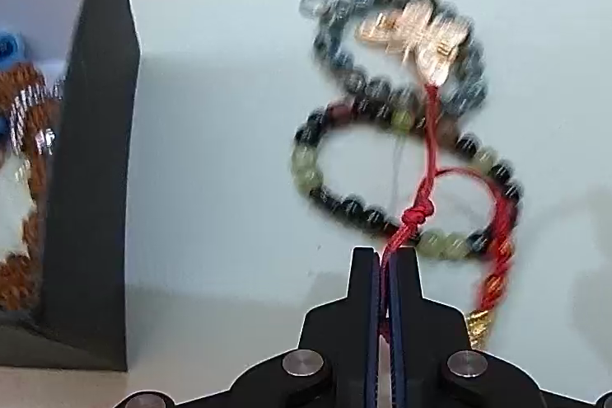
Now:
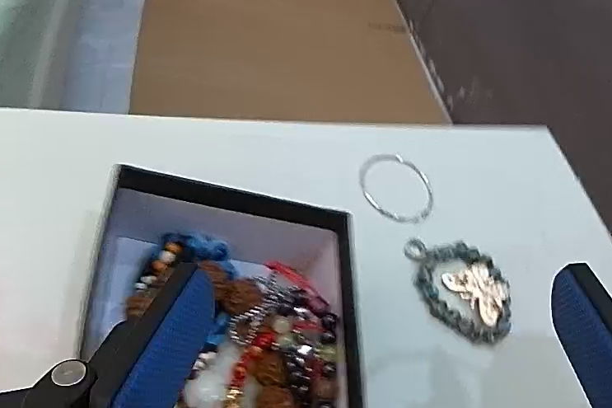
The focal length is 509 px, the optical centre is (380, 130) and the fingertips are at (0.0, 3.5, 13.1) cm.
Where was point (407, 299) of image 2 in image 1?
[302, 74]
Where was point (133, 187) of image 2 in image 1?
out of view
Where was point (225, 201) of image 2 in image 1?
out of view
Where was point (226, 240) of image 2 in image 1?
[12, 27]
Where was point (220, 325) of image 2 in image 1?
out of view
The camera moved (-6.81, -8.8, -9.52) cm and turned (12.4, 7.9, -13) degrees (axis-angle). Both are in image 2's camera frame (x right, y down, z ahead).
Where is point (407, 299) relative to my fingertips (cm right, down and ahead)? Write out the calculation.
Match in image 1: (302, 74)
Lens distortion: small
Corrected for the turn = (302, 74) rotated by (-12.4, -7.9, 13) degrees = (232, 159)
Shift in x = 232 - 407 = -175 px
Pixels from centre = 232 - 380 = -148 px
Depth = (focal length * move right - pixels from centre * move ahead) / shift = (509 * (-6.81) - (-148) * (-9.52)) / (-175) = (-3466.29 - 1408.96) / (-175) = -4875.25 / (-175) = 27.9 cm
Right of the camera: about 1.6 cm
Down from the camera: about 9.6 cm
From the fingertips = (right, down, depth) - fingertips = (1.6, 9.6, 27.9) - (0.0, 3.5, 13.1) = (1.6, 6.1, 14.8) cm
Between the fingers? no
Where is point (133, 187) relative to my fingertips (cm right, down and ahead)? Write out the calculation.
Match in image 1: out of view, so can't triangulate
Estimated depth: about 19.0 cm
Right of the camera: about -10.1 cm
Down from the camera: about 2.3 cm
From the fingertips = (right, down, depth) - fingertips = (-10.1, 2.3, 19.0) - (0.0, 3.5, 13.1) = (-10.1, -1.2, 5.9) cm
Between the fingers? no
